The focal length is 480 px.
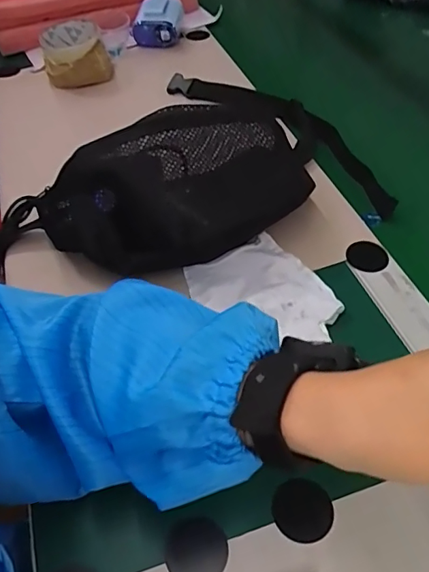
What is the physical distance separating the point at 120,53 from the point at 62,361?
62.0 centimetres

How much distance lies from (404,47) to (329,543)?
868 mm

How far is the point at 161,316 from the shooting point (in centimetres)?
29.0

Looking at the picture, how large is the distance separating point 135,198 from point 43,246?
12.3 centimetres

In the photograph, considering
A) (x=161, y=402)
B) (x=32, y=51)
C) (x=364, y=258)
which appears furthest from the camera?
(x=32, y=51)

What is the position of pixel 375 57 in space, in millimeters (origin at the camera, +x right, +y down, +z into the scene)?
(305, -434, 900)

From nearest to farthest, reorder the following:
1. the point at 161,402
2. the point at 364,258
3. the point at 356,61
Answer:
the point at 161,402 < the point at 364,258 < the point at 356,61

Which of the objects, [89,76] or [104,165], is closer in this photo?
[104,165]

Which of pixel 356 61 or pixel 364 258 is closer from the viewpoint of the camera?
pixel 364 258

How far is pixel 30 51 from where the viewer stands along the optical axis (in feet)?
2.473

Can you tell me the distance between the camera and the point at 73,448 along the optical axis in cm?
27.7

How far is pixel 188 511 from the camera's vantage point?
12.41 inches

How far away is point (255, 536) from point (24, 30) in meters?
0.796

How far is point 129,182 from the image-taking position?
0.413 m

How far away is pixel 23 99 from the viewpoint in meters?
0.750

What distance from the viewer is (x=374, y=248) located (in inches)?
17.97

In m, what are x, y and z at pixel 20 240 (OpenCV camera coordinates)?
(-0.193, -0.045, 0.480)

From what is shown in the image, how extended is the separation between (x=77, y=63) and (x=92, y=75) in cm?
2.9

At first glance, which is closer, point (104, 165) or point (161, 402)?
point (161, 402)

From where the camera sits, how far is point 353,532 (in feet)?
0.973

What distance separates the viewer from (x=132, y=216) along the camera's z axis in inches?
16.47

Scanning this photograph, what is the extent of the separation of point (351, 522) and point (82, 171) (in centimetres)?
34.3

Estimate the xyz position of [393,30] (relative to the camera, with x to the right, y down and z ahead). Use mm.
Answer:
(327, -466, 863)
